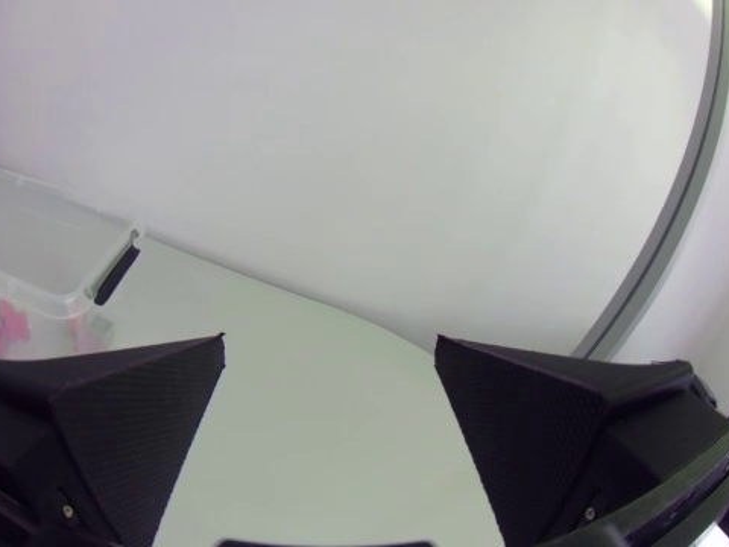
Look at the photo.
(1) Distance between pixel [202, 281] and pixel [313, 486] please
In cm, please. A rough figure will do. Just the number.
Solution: 40
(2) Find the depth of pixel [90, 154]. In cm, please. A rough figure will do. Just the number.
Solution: 51
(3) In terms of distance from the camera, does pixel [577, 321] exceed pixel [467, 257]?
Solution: yes
